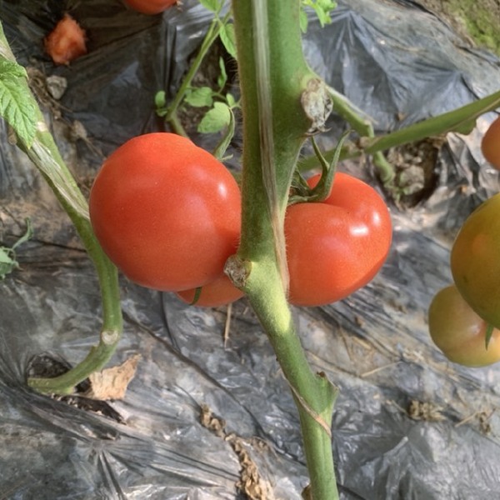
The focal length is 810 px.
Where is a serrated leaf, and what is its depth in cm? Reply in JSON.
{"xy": [228, 39], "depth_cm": 53.6}
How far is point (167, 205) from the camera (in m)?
0.386
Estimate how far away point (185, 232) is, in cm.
38.5
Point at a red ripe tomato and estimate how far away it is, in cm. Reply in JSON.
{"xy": [166, 212], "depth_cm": 38.5}
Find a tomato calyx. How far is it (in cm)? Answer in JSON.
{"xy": [324, 179], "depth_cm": 42.4}
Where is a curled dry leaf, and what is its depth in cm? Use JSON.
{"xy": [112, 380], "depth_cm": 55.2}
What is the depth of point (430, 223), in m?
0.697
